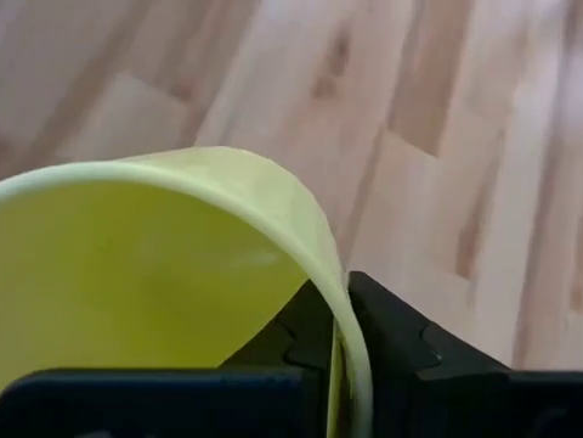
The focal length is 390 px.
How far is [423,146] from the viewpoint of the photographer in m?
0.237

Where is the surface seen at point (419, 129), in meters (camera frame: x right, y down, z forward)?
(0.079, -0.055, 0.238)

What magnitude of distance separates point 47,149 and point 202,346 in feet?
0.346

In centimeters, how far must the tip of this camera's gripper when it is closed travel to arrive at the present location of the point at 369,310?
3.0

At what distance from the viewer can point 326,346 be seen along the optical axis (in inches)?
2.53

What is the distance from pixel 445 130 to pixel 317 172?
96 mm

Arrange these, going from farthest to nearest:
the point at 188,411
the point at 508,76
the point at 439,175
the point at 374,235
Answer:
the point at 508,76, the point at 439,175, the point at 374,235, the point at 188,411

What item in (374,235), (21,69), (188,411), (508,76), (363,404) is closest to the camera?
(188,411)

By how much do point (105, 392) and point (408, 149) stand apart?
22.3cm

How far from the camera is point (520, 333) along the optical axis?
24.0 centimetres

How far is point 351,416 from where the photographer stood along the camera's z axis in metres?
0.073

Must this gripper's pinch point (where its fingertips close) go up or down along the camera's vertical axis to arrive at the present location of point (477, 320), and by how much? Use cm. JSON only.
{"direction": "down", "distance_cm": 4.1}

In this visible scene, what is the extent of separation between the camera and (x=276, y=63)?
0.695ft

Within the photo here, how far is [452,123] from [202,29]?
6.29 inches

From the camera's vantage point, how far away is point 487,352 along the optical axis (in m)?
0.228

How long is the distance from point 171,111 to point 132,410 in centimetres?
17.2

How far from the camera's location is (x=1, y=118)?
16.4cm

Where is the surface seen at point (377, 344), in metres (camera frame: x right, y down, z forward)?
(0.016, 0.024, 0.073)

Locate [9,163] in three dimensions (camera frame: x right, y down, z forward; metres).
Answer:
(-0.113, -0.022, 0.162)

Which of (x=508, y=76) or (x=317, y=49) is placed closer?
(x=317, y=49)

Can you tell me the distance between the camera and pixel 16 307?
0.102 meters

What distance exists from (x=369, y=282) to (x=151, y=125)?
13.5 cm

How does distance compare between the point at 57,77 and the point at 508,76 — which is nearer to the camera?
the point at 57,77

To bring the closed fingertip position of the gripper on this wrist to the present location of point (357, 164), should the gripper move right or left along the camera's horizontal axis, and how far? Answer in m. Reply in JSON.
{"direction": "right", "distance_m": 0.022}

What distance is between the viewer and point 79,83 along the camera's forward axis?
17.7 centimetres

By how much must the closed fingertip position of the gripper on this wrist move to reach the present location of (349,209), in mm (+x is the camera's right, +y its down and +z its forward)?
(16, -25, 103)

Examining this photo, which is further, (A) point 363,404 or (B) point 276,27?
(B) point 276,27
